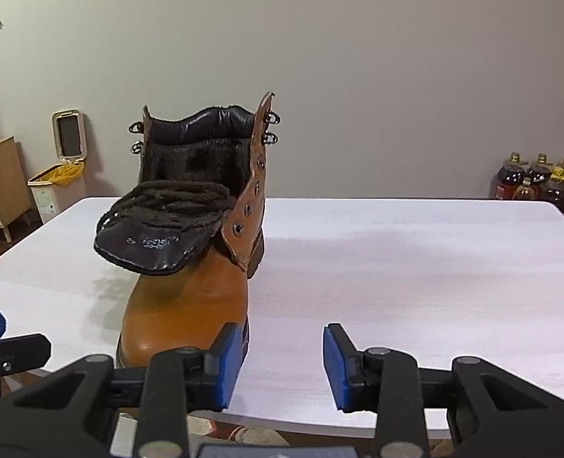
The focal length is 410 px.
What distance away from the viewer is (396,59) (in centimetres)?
169.0

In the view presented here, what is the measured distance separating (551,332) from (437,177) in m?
1.74

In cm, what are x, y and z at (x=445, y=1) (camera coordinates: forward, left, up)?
(152.7, -72.5, 102.1)

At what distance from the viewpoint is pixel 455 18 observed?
1.56 m

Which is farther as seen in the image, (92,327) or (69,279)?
(69,279)

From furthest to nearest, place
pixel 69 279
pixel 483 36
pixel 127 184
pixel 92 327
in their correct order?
pixel 127 184 → pixel 483 36 → pixel 69 279 → pixel 92 327

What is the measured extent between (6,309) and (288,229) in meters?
0.37

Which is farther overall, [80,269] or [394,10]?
[394,10]

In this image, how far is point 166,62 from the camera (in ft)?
5.88

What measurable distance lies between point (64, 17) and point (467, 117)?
2.07 m

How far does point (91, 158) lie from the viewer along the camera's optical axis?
2.07 metres

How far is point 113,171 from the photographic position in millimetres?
2090

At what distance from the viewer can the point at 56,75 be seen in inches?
72.81

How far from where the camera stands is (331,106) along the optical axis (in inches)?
71.93

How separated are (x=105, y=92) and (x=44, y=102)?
40.9 centimetres

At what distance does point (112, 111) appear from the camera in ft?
6.33

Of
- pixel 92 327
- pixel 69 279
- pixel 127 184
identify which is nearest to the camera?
pixel 92 327

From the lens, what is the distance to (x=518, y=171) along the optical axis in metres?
1.73

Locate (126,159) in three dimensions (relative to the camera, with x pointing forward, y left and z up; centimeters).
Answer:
(205.1, 82.1, 37.2)

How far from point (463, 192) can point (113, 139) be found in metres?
1.83

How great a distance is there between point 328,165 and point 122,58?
1.15m

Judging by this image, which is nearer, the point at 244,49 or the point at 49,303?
the point at 49,303

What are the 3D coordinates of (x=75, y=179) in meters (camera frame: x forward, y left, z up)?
(2.039, 1.128, 0.275)
